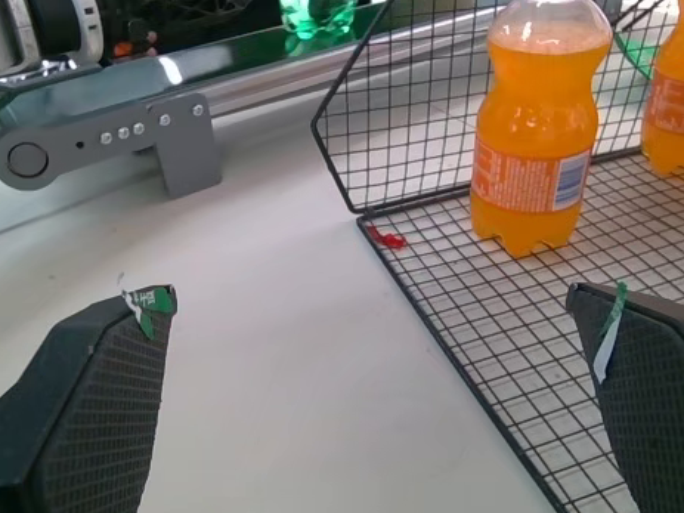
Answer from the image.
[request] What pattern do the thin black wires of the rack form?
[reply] A grid
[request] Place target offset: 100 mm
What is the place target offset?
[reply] 100 mm
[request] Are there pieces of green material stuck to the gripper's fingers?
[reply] Yes, each finger has a bit of green material on it.
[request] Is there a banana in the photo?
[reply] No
[request] Determine the distance from the orange-drink bottle at x=532, y=136 to point x=9, y=399. Tell me briefly.
[reply] About 273 millimetres, straight-line.
[request] i need the depth for point x=8, y=98
Tell me briefly.
[reply] It's about 398 millimetres away.
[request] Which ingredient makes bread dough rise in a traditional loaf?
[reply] Yeast
[request] Find the distance between the orange-drink bottle at x=532, y=136 and the camera. Tell me briefly.
[reply] Roughly 291 millimetres from the viewpoint.
